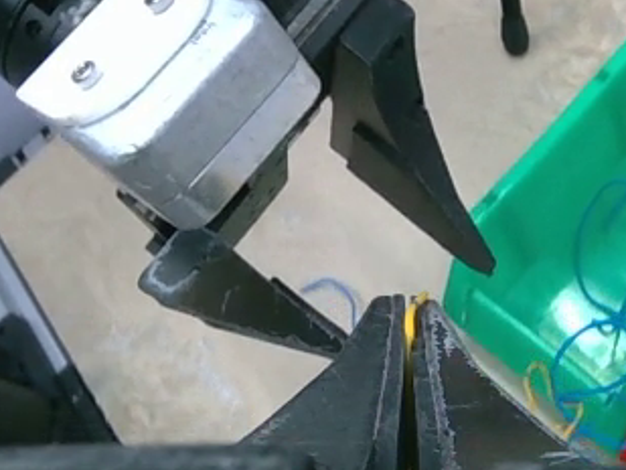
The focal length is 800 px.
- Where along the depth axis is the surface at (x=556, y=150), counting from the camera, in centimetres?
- Around 39.8 centimetres.
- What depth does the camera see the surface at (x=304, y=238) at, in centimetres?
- It's about 53.6 centimetres away.
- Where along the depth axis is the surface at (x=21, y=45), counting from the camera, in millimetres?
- 227 millimetres.
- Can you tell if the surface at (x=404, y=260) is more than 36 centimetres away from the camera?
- Yes
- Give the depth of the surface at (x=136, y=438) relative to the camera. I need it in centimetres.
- Somewhere near 52.6 centimetres.
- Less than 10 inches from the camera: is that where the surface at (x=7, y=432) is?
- No
